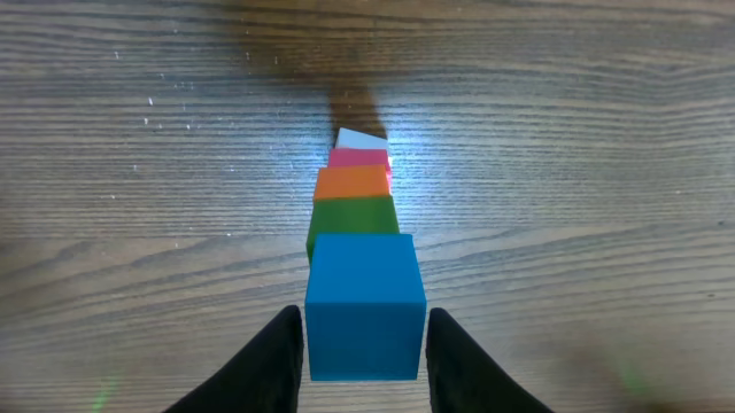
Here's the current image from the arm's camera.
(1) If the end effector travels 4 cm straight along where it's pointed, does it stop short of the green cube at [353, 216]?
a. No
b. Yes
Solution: a
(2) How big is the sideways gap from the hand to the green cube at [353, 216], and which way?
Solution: 0.5 cm left
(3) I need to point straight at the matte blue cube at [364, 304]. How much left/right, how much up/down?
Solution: 0.0 cm left, 1.9 cm up
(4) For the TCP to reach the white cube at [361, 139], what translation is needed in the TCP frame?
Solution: 0.5 cm left, 1.5 cm up, 11.2 cm forward
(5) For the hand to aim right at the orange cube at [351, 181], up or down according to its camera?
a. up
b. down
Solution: a
